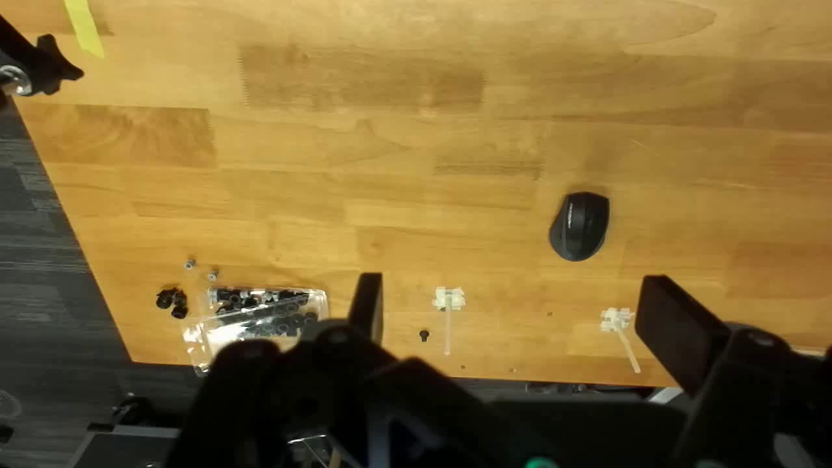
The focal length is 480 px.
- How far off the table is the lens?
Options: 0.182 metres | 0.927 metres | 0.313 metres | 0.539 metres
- 0.539 metres
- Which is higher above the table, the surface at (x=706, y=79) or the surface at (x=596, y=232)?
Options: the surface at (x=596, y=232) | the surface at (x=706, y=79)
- the surface at (x=596, y=232)
